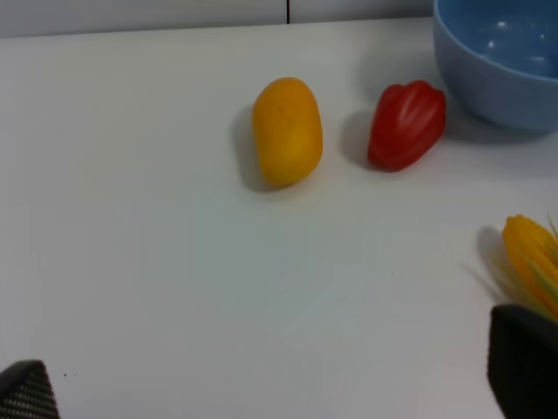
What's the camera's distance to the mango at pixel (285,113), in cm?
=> The mango at pixel (285,113) sits about 40.3 cm away.
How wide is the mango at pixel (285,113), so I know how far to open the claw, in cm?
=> I'd say 5.3 cm.
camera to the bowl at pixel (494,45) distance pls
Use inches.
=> About 19.8 in.
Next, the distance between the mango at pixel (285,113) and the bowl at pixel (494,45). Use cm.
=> roughly 23.6 cm
